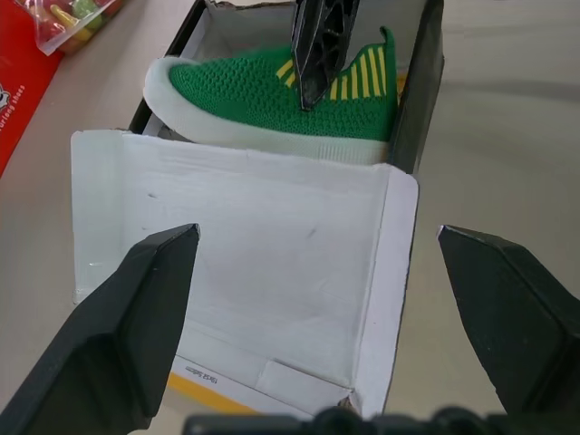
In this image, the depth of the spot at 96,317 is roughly 6 cm.
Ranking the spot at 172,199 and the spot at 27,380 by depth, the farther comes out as the spot at 172,199.
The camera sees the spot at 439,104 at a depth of 24 cm.
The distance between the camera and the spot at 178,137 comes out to 23 cm.
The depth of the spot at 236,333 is 22 cm.
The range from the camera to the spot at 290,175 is 18 cm.
